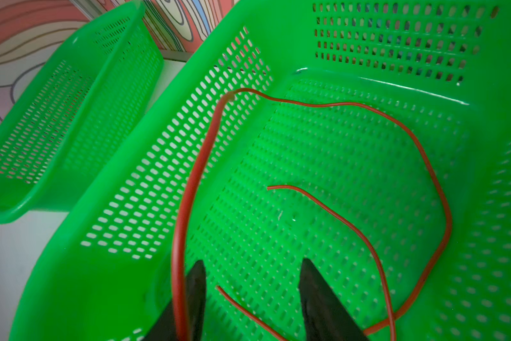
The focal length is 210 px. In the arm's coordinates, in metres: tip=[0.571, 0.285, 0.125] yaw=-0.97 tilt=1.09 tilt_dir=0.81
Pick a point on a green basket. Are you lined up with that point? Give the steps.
Green basket: pixel (437, 41)
Spot straight below the gripper: (252, 271)
Error right in the image ≈ 0.140 m
Error up in the image ≈ 0.151 m
Image right, in the arm's axes = (cos(yaw), sin(yaw)) = (cos(-0.97), sin(-0.97)) = (0.565, -0.825)
Image up, in the arm's axes = (-sin(yaw), cos(yaw)) = (0.825, 0.565)
Move = error right × image right + error up × image up = 0.140 × (0.565, -0.825) + 0.151 × (0.825, 0.565) = (0.204, -0.030) m
Target = tip + move = (0.571, 0.285) + (0.204, -0.030) = (0.775, 0.255) m
Length of the move = √(0.204² + (-0.030)²) = 0.206 m
Lined up (within 0.02 m)? 0.206 ≥ 0.02, so no
